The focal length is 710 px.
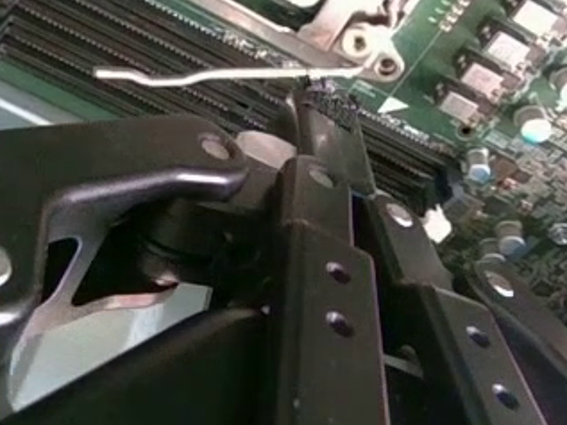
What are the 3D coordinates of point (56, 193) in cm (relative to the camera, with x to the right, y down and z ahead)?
(-2.8, -0.2, 8.6)

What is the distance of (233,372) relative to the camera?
0.261 ft

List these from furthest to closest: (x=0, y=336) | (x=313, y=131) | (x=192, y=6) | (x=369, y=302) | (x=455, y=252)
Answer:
(x=455, y=252), (x=192, y=6), (x=313, y=131), (x=369, y=302), (x=0, y=336)

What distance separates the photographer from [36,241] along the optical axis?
78 mm

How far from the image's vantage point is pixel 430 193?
0.698 ft

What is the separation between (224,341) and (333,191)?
44mm

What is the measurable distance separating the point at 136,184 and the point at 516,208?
0.524 feet

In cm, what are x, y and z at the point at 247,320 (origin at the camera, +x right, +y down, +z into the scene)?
(-0.4, 1.3, 8.8)

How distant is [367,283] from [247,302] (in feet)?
0.055

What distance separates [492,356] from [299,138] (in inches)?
2.48

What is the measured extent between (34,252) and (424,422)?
49 millimetres

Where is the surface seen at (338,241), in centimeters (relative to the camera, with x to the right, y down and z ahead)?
(0.8, 0.4, 10.2)

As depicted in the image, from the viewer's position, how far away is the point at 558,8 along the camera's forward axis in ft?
0.589

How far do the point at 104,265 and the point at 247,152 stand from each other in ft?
0.110

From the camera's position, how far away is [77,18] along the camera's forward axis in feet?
0.623

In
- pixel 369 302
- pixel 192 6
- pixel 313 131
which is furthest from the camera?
pixel 192 6

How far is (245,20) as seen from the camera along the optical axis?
18.9 cm

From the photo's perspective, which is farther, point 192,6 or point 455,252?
point 455,252

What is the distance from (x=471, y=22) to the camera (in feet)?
0.612

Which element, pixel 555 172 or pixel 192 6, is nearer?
pixel 192 6

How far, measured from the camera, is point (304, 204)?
111 mm

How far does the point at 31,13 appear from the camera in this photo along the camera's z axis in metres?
0.190
